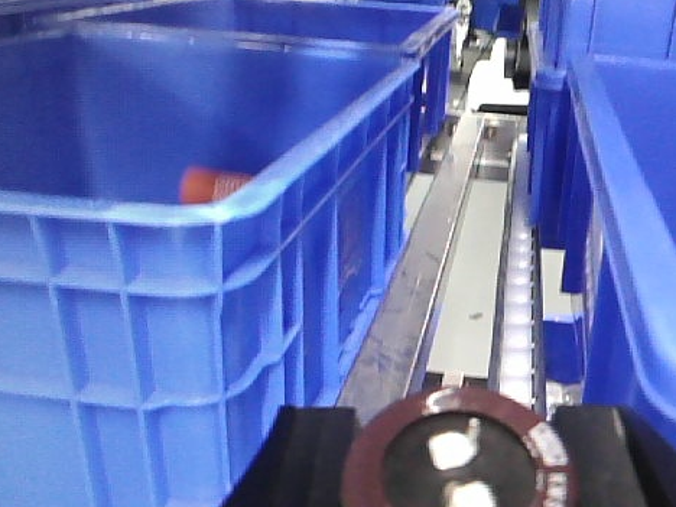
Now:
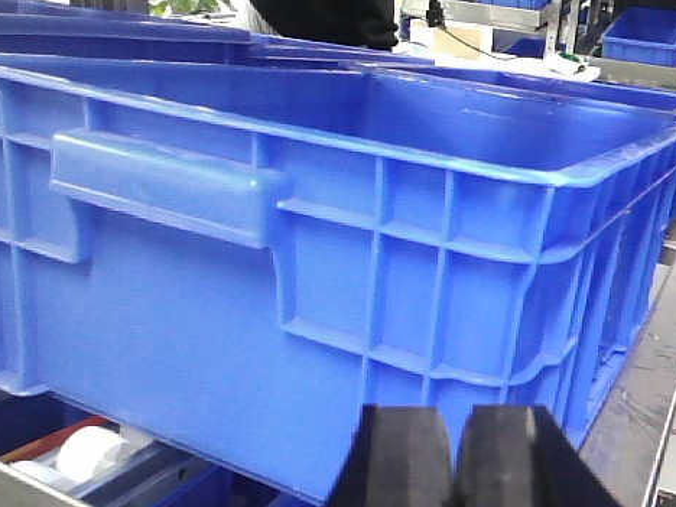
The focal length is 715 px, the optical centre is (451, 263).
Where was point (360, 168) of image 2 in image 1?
[18, 225]
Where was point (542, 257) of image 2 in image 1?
[228, 284]
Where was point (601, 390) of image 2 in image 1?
[356, 342]
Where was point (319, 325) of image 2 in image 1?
[19, 377]
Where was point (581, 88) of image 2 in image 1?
[320, 14]
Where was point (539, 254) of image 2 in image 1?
[223, 283]
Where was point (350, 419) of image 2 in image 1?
[77, 457]
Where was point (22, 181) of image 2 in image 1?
out of view
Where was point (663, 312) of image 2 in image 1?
[416, 244]
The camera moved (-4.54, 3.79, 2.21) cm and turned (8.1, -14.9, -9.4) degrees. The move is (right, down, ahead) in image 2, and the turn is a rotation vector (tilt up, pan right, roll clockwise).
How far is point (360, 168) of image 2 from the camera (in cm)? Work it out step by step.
Same point in image 1: (18, 225)
Lens distortion: small
Without the rotation = (18, 225) rotated by (-8.1, 14.9, 9.4) degrees = (245, 277)
Disparity in x = 245 - 360 = -115 px
Pixels from centre = 245 - 451 = -206 px
Depth = (focal length · move right - pixels from centre · move ahead) / disparity = (715 · (-4.54) - (-206) · 2.21) / (-115) = (-3246.1 - (-455.26)) / (-115) = -2790.84 / (-115) = 24.3 cm
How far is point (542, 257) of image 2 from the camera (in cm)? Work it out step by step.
Same point in image 1: (228, 284)
Lens distortion: small
Without the rotation = (228, 284) rotated by (-8.1, 14.9, 9.4) degrees = (410, 362)
Disparity in x = 410 - 542 = -132 px
Pixels from centre = 410 - 451 = -41 px
Depth = (focal length · move right - pixels from centre · move ahead) / disparity = (715 · (-4.54) - (-41) · 2.21) / (-132) = (-3246.1 - (-90.61)) / (-132) = -3155.49 / (-132) = 23.9 cm
